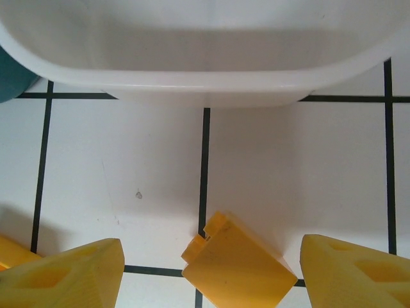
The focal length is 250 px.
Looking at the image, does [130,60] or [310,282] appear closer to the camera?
[310,282]

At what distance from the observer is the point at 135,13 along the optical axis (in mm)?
153

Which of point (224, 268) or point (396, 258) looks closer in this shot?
point (396, 258)

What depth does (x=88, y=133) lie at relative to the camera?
15.2 centimetres

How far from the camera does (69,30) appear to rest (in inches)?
5.20

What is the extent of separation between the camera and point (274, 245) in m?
0.136

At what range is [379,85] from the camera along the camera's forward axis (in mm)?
138

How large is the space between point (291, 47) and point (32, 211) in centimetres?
18.1

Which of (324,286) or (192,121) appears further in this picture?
(192,121)

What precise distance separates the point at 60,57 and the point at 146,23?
60 millimetres

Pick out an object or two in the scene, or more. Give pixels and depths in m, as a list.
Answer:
- yellow-orange wedge brick (236, 262): 0.114 m
- white tub (205, 83): 0.082 m

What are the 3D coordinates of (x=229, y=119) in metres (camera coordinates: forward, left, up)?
(0.145, -0.014, 0.021)

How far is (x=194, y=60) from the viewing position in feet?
0.483

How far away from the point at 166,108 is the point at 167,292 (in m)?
0.104

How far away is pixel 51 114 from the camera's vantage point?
156 mm

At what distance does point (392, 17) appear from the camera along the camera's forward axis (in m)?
0.084

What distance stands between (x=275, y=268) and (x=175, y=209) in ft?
0.197

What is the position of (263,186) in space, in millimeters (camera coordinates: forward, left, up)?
(139, -33, -16)
